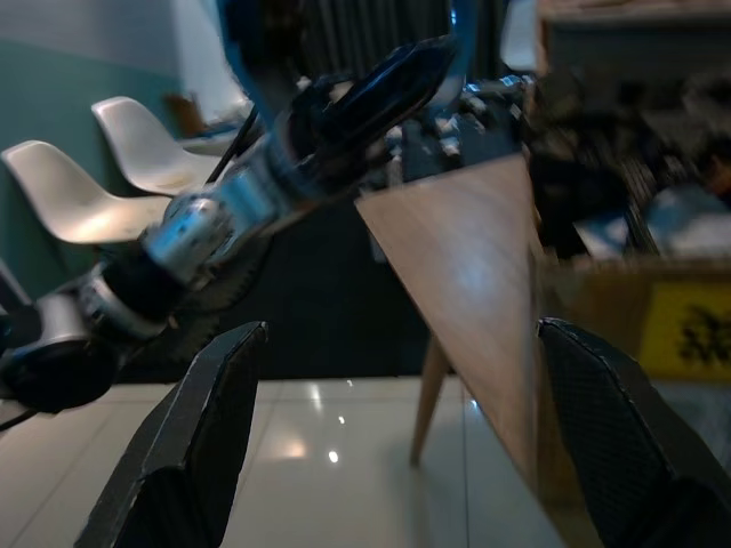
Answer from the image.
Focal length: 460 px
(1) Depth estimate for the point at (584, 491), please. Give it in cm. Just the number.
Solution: 8.8
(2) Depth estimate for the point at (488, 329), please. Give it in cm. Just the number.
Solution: 51.9
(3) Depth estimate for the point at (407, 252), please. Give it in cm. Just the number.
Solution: 70.7
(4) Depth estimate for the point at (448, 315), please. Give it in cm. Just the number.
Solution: 55.7
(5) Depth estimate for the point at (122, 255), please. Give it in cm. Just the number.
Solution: 33.1
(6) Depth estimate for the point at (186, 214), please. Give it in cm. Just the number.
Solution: 31.4
